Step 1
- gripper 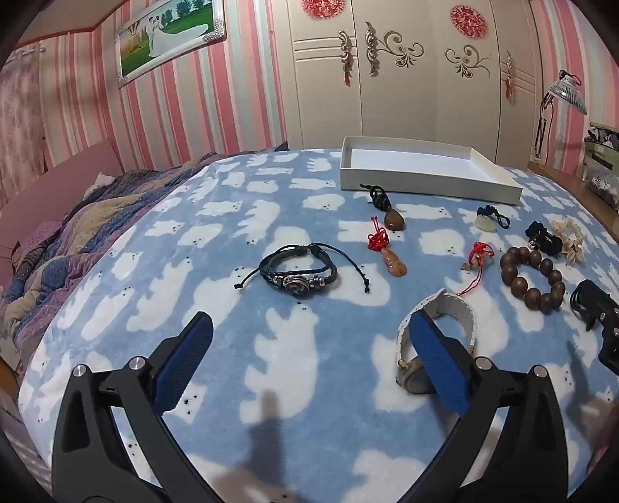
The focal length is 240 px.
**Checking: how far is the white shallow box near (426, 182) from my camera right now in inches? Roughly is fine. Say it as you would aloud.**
thirteen inches

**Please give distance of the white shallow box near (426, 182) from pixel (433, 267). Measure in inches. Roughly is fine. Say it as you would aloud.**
seven inches

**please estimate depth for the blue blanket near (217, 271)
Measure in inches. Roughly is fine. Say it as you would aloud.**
nine inches

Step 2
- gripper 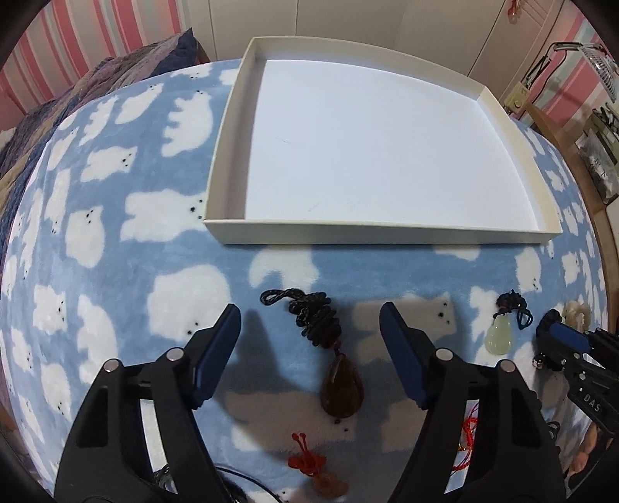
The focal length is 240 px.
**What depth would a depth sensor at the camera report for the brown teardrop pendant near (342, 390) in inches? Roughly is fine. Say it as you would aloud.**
four inches

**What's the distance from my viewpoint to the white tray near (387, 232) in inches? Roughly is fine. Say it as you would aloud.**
five inches

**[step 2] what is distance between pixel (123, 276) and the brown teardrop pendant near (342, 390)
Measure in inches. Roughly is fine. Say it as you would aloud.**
six inches

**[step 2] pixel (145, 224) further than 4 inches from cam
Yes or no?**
yes

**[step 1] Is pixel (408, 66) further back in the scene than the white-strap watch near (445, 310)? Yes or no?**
yes

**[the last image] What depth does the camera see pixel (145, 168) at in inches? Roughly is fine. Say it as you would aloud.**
six inches

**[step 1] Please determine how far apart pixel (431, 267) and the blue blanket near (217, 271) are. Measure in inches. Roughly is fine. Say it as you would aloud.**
eight inches

